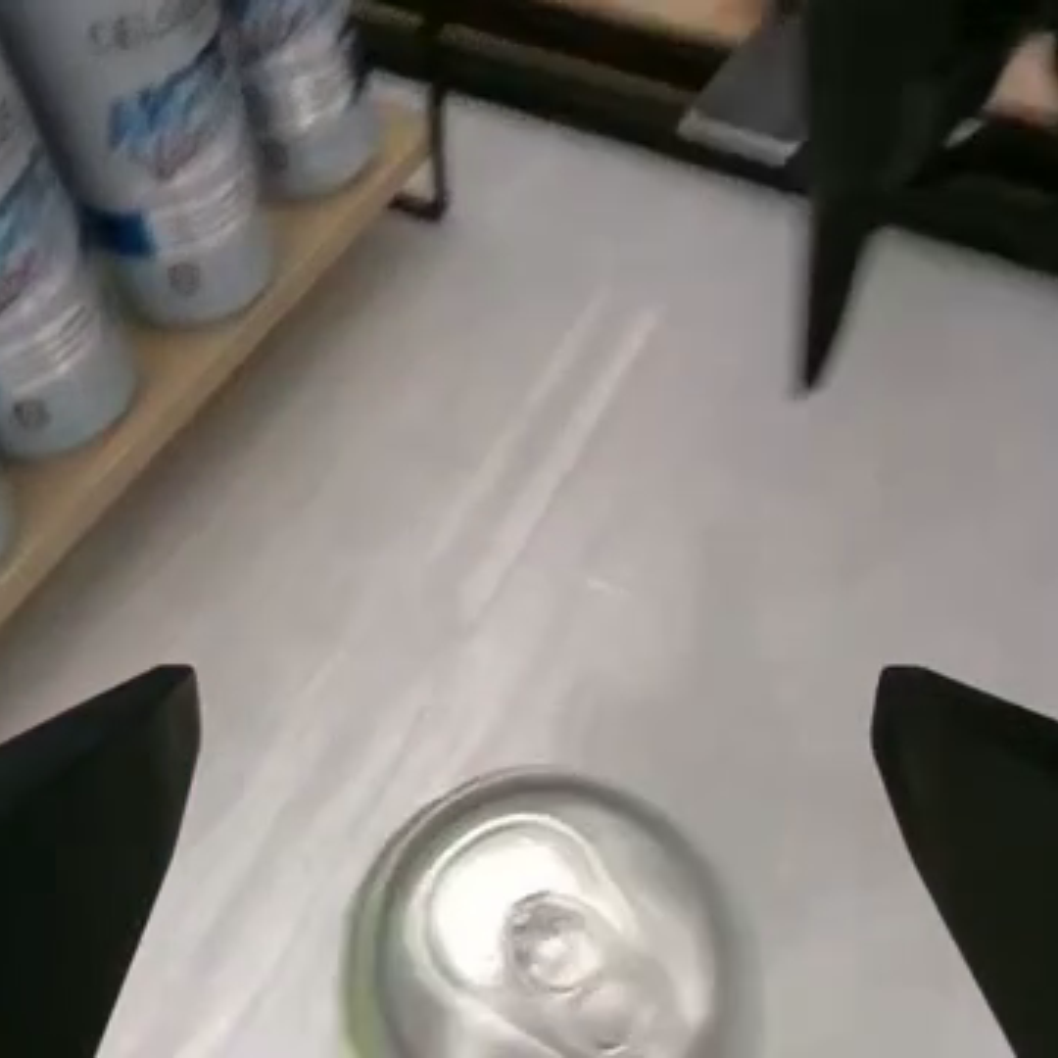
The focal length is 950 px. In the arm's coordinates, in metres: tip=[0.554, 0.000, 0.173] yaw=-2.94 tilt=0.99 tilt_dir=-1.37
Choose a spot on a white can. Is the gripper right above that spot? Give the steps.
White can: pixel (121, 60)
Spot straight below the gripper: (485, 999)
Error right in the image: about -0.090 m
Error up in the image: about 0.184 m
Image right, in the arm's axes = (cos(yaw), sin(yaw)) = (cos(-2.94), sin(-2.94)) = (-0.980, -0.200)
Image up, in the arm's axes = (-sin(yaw), cos(yaw)) = (0.200, -0.980)
Move = error right * image right + error up * image up = -0.090 * (-0.980, -0.200) + 0.184 * (0.200, -0.980) = (0.125, -0.162) m
Goal = tip + move = (0.554, 0.000) + (0.125, -0.162) = (0.679, -0.162) m
Distance to move = sqrt(0.125^2 + (-0.162)^2) = 0.205 m
Lined up (within 0.02 m)? 0.205 >= 0.02, so no
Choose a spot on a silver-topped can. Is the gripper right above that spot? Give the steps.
Silver-topped can: pixel (310, 107)
Spot straight below the gripper: (485, 999)
Error right in the image: about -0.055 m
Error up in the image: about 0.247 m
Image right, in the arm's axes = (cos(yaw), sin(yaw)) = (cos(-2.94), sin(-2.94)) = (-0.980, -0.200)
Image up, in the arm's axes = (-sin(yaw), cos(yaw)) = (0.200, -0.980)
Move = error right * image right + error up * image up = -0.055 * (-0.980, -0.200) + 0.247 * (0.200, -0.980) = (0.103, -0.231) m
Goal = tip + move = (0.554, 0.000) + (0.103, -0.231) = (0.657, -0.231) m
Distance to move = sqrt(0.103^2 + (-0.231)^2) = 0.253 m
Lined up (within 0.02 m)? 0.253 >= 0.02, so no
